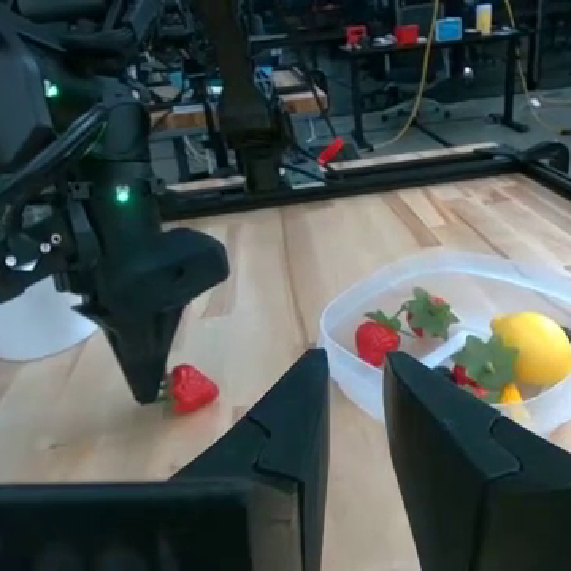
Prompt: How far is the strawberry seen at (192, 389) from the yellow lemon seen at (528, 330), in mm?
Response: 223 mm

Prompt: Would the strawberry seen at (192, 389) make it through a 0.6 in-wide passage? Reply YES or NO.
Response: NO

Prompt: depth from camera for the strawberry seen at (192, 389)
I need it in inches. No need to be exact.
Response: 14 in

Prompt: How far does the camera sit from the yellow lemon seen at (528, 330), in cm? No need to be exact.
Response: 32 cm

